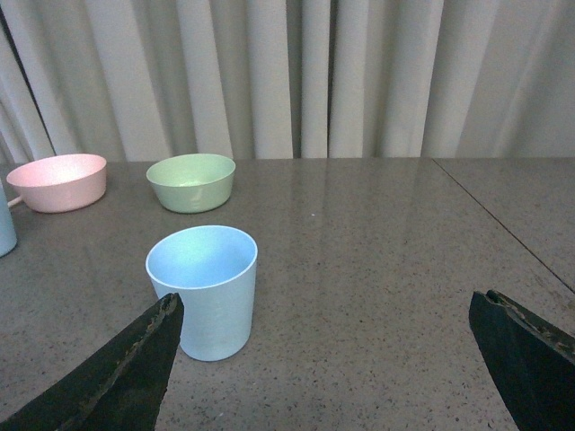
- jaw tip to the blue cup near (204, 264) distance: 205 mm
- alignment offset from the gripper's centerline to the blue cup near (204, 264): left by 76 mm, then down by 107 mm
